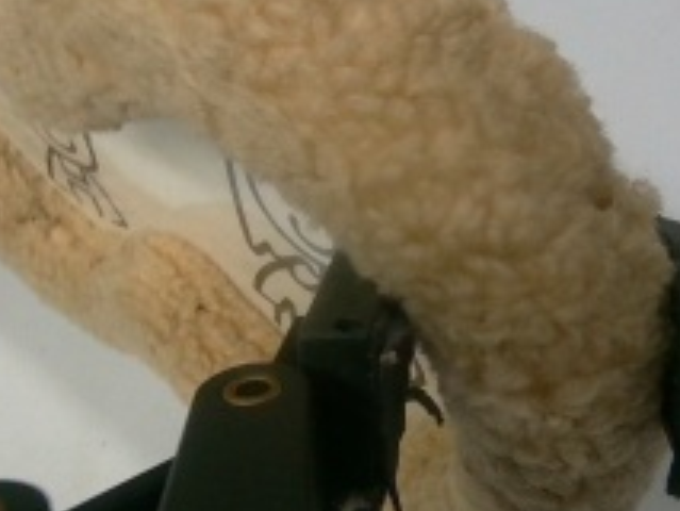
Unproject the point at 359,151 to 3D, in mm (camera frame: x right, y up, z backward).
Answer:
(2, 10, -68)

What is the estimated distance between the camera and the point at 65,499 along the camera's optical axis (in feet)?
0.621

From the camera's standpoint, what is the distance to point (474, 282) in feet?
0.231

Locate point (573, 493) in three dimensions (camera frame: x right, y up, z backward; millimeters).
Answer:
(29, -30, -83)

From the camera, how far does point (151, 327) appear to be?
173mm

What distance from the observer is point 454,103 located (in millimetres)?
67

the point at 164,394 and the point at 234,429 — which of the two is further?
the point at 164,394

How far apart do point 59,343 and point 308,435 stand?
0.165m

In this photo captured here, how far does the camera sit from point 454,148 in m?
0.067

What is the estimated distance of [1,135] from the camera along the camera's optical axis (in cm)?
19.5

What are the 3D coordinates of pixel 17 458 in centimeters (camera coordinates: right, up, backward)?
(-8.3, -5.3, -19.8)

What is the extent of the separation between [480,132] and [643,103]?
156 millimetres

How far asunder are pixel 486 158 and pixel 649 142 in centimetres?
14.7

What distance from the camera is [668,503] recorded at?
0.148 m

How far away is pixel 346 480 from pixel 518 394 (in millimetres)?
22

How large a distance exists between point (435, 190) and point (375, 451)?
0.030 metres

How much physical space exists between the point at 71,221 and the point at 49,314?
42 mm

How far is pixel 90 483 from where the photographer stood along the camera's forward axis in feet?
0.621

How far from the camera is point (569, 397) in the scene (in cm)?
7.6
